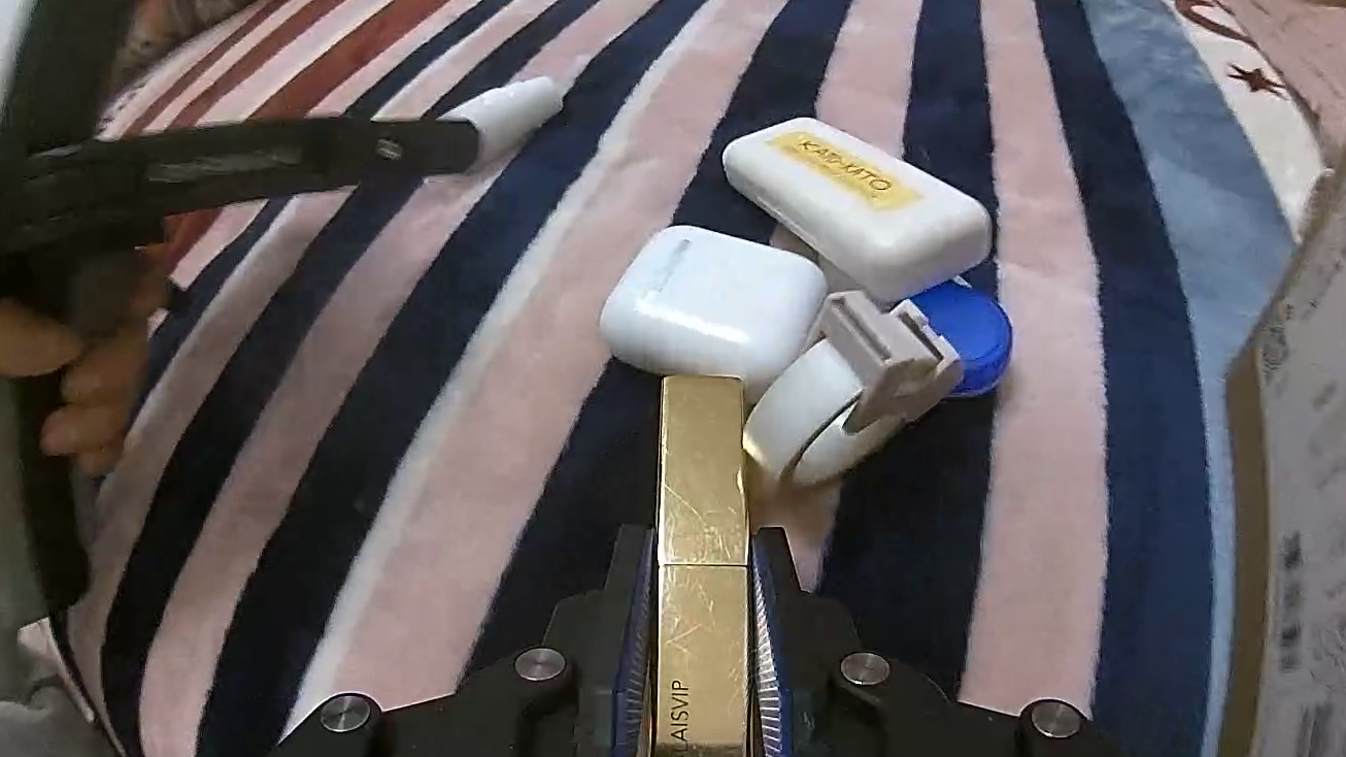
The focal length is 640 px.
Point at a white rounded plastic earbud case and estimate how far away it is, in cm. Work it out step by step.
Pixel: (708, 301)
Edge pixels: (616, 284), (809, 335)
Size in pixels = √((809 − 616)² + (335 − 284)²) = 200 px
Actual size ≈ 4.9 cm
Distance = focal length × actual size / size in pixels = 640 × 4.9 / 200 = 15.7 cm
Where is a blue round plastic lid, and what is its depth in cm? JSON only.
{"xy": [976, 342], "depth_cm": 13.2}
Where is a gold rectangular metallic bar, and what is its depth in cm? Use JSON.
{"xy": [703, 559], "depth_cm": 11.1}
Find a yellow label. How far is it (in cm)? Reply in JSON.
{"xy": [857, 198], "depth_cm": 14.4}
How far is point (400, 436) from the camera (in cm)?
15.6
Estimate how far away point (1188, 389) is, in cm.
13.1
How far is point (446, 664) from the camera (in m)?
0.121
